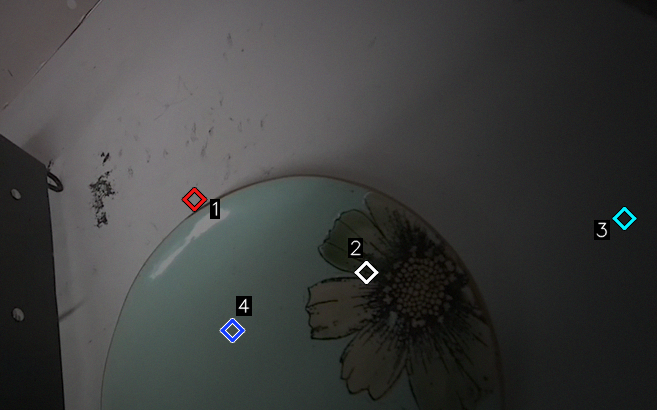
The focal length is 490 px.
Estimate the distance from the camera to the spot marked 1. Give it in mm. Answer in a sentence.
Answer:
That's 316 millimetres.
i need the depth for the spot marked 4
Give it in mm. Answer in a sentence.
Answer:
The depth is 255 millimetres.
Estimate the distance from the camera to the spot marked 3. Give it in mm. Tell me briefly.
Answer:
231 millimetres from the camera.
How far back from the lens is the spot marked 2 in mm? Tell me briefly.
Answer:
Approximately 244 millimetres.
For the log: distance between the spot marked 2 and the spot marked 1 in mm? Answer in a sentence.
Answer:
I'd say 131 millimetres.
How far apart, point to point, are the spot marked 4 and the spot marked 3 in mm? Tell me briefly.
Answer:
171 millimetres
